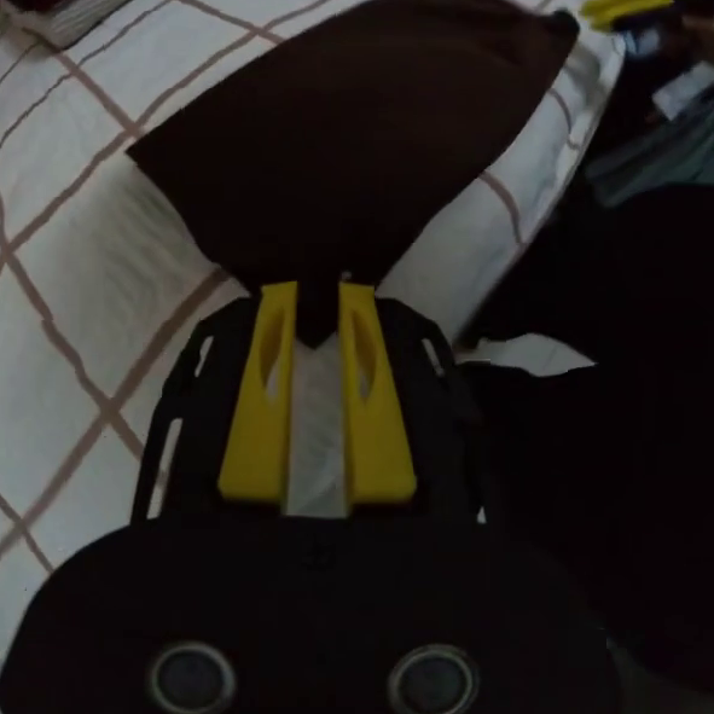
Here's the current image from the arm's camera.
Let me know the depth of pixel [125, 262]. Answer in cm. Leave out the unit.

27.3

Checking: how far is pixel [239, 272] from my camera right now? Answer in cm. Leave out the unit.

27.9

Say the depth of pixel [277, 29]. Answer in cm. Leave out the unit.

30.1

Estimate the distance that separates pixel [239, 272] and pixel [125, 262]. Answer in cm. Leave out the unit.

12.6

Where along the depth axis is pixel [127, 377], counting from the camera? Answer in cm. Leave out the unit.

27.1

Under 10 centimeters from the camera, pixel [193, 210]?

no

